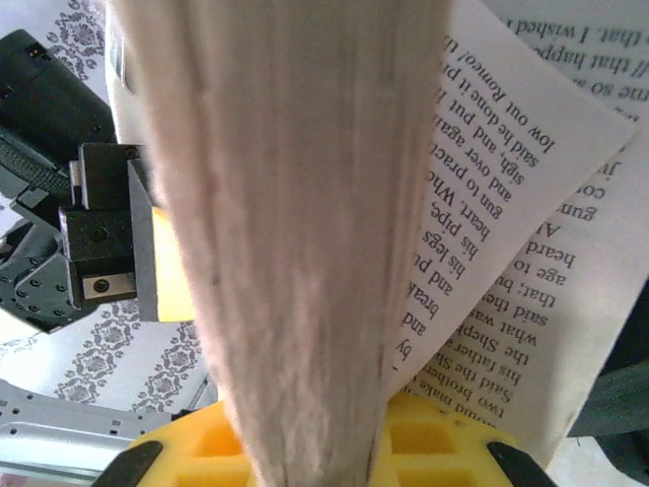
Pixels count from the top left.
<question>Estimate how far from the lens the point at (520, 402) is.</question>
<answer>8.5 cm</answer>
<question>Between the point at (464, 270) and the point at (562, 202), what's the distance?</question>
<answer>2.3 cm</answer>
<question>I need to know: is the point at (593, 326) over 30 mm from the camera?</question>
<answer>Yes</answer>
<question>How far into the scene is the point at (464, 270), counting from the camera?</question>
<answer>8.2 cm</answer>
